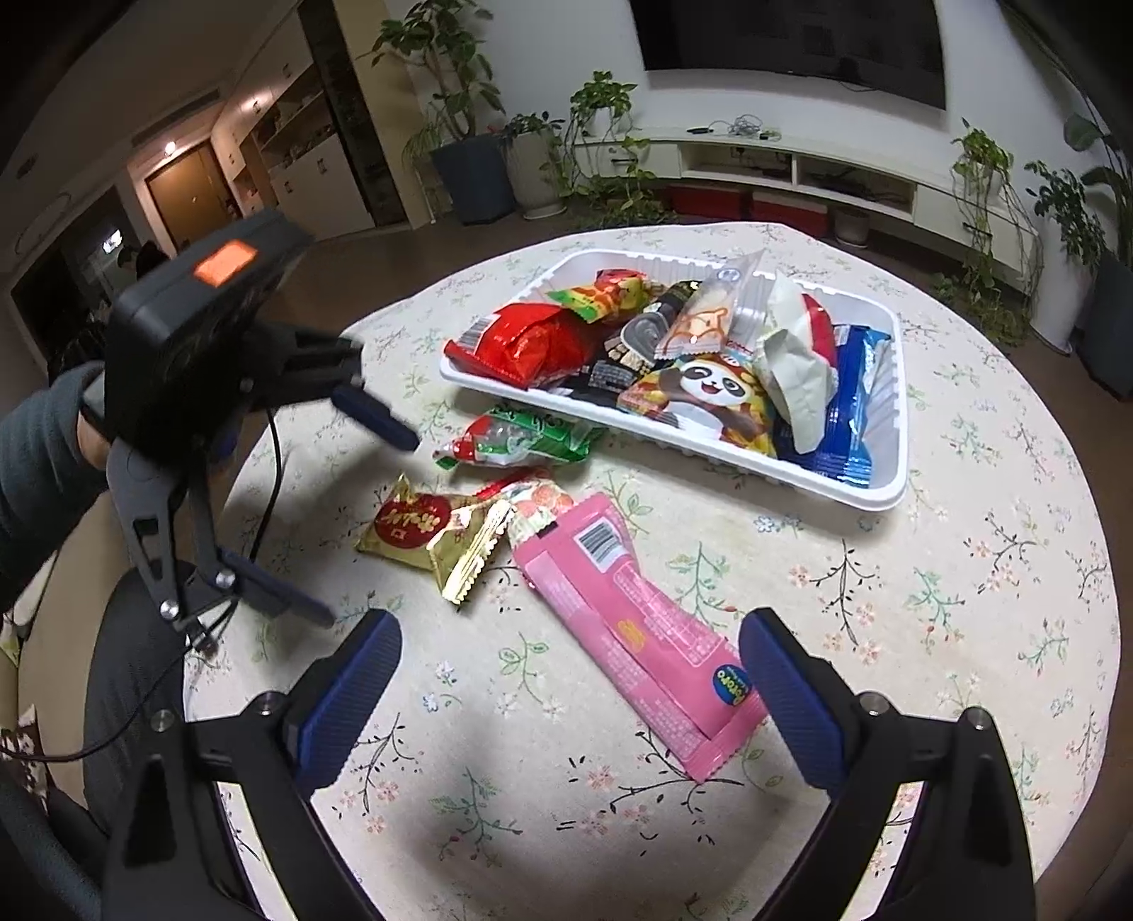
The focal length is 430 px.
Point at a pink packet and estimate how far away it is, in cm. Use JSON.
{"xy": [678, 673], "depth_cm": 13.8}
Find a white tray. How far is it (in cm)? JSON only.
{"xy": [886, 430], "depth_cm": 17.5}
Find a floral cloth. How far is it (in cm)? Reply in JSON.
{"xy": [501, 781], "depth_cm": 13.7}
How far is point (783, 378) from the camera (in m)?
0.16
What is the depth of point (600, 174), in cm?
163.4
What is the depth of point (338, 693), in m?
0.07
